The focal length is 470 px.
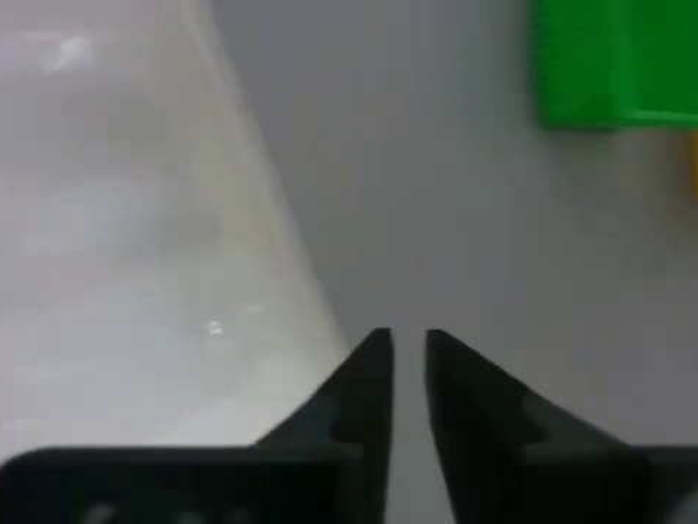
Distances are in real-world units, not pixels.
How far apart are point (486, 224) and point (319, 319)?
0.128m

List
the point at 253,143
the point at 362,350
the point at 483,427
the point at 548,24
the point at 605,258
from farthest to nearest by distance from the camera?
the point at 605,258, the point at 548,24, the point at 253,143, the point at 362,350, the point at 483,427

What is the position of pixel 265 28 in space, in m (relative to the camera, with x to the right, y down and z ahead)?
(-0.042, -0.119, 0.242)

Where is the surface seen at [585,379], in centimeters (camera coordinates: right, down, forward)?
(17.9, 8.8, 34.6)

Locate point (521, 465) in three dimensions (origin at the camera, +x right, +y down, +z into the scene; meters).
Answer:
(0.021, 0.024, 0.055)

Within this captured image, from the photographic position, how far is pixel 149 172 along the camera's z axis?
22.1 cm

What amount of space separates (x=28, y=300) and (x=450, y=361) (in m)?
0.194

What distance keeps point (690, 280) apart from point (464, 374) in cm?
42.5

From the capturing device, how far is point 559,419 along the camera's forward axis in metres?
0.063

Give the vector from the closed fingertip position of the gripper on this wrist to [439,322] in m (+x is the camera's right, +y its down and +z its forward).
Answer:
(0.042, 0.017, 0.181)

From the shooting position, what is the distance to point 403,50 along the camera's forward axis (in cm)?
27.6

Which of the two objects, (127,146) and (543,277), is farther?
(543,277)

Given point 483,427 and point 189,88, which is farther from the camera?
point 189,88

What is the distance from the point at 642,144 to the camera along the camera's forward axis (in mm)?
367

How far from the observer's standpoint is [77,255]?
8.26 inches

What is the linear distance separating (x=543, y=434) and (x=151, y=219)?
20.4cm

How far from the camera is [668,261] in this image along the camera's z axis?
0.385 metres

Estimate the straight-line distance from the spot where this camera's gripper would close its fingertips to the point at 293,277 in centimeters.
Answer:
14.9

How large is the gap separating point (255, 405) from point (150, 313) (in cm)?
7.0

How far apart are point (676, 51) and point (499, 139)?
0.150 meters

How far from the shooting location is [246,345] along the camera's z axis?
0.241 meters

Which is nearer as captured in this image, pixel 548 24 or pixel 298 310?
pixel 298 310

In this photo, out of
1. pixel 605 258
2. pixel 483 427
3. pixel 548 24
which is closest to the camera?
pixel 483 427

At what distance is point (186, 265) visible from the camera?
0.750 feet

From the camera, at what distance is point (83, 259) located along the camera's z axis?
211mm

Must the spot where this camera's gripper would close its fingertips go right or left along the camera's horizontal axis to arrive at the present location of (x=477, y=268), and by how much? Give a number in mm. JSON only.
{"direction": "right", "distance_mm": 69}

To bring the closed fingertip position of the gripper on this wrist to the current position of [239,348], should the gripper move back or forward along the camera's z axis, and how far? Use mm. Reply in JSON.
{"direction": "forward", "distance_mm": 131}
